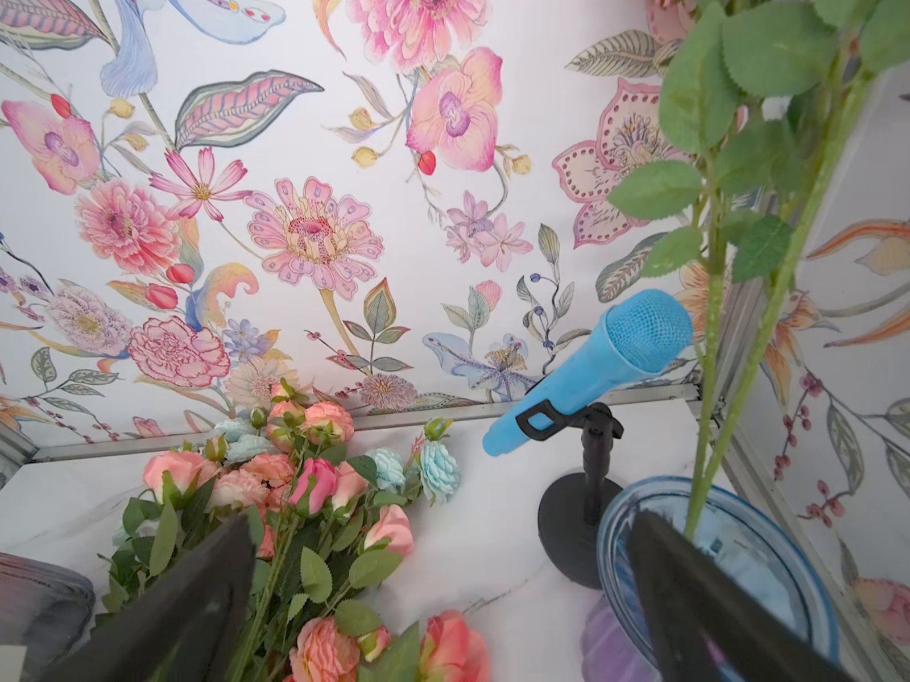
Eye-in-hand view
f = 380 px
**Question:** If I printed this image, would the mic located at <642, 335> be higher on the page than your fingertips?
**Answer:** Yes.

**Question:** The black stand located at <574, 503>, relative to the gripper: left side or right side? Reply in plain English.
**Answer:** The black stand located at <574, 503> lies to the gripper's right.

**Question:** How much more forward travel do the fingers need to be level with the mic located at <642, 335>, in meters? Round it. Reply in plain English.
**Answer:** The approach depth from the fingertips to the mic located at <642, 335> is about 0.14 m.

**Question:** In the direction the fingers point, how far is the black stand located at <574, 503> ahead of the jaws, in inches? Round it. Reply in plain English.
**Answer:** Only counting the approach direction, the black stand located at <574, 503> is forward of the fingertip plane by 10 in.

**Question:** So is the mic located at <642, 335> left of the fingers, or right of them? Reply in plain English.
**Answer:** The side of the gripper that the mic located at <642, 335> is on is the right.

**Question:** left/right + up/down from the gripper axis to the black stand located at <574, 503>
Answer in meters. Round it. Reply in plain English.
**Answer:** The alignment correction needed for the black stand located at <574, 503> in the gripper frame is 0.15 m right and 0.27 m down.

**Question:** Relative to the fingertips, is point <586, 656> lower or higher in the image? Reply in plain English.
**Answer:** In the image, point <586, 656> appears lower than the fingertips.

